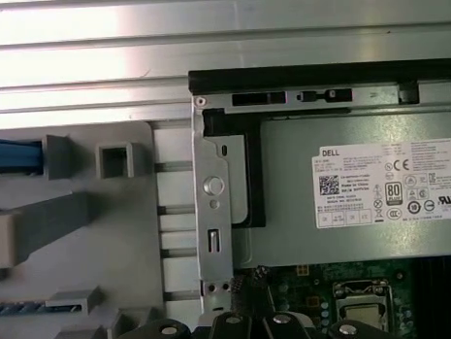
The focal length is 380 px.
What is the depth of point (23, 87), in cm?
35.7
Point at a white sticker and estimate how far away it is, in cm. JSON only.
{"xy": [366, 184], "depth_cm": 20.0}
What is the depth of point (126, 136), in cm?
35.3
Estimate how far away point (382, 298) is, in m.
0.335
